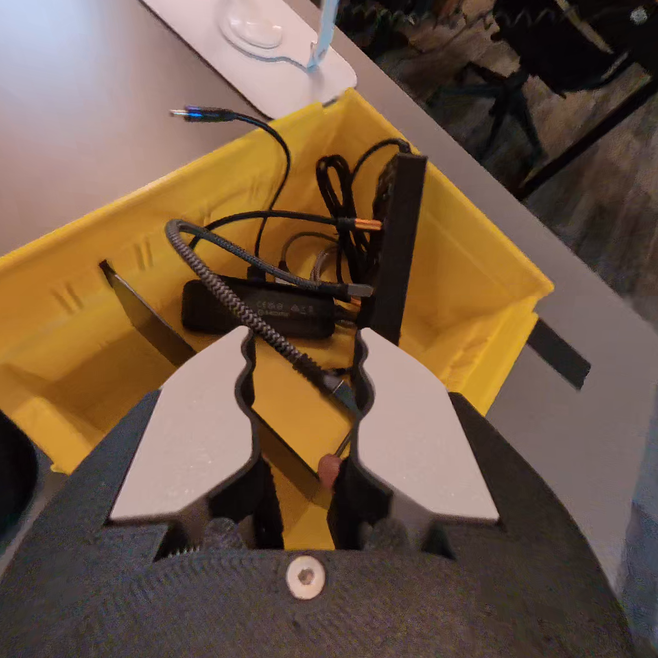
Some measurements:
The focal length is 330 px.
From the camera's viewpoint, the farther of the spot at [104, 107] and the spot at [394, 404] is the spot at [104, 107].
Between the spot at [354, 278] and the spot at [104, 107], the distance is 26.8 cm.
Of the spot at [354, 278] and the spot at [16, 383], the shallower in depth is the spot at [16, 383].
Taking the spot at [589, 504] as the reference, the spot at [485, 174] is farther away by 14.2 cm.
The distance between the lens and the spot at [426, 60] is 194.6 cm.
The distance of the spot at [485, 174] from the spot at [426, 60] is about 196.4 cm.
